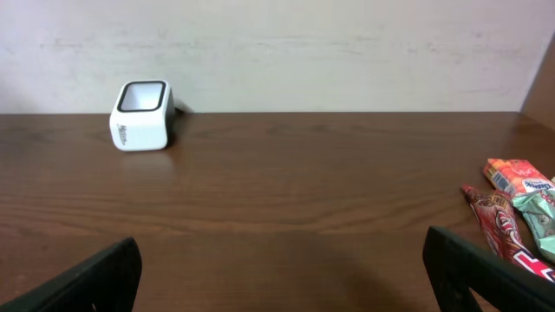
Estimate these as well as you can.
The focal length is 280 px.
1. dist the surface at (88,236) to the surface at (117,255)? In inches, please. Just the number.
11.6
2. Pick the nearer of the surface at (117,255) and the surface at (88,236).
surface at (117,255)
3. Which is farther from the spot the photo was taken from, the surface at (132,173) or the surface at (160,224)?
surface at (132,173)
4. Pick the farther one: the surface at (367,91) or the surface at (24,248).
surface at (367,91)
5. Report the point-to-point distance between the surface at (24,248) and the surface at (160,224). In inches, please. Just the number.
5.5
